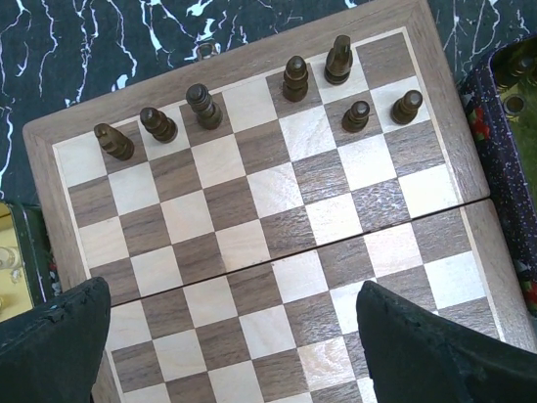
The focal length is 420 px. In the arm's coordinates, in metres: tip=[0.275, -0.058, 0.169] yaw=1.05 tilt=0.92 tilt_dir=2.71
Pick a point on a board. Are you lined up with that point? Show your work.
Board: pixel (277, 235)
Going straight down, the gripper lands at: (257, 273)
Error right in the image ≈ 0.013 m
Error up in the image ≈ 0.025 m
Image right, in the arm's axes = (cos(yaw), sin(yaw)) = (cos(1.05), sin(1.05)) = (0.498, 0.867)
Image up, in the arm's axes = (-sin(yaw), cos(yaw)) = (-0.867, 0.498)
Move = error right * image right + error up * image up = 0.013 * (0.498, 0.867) + 0.025 * (-0.867, 0.498) = (-0.015, 0.024) m
Target = tip + move = (0.275, -0.058) + (-0.015, 0.024) = (0.260, -0.034) m
Length of the move = sqrt((-0.015)^2 + 0.024^2) = 0.028 m
Lined up (within 0.02 m)? 0.028 >= 0.02, so no
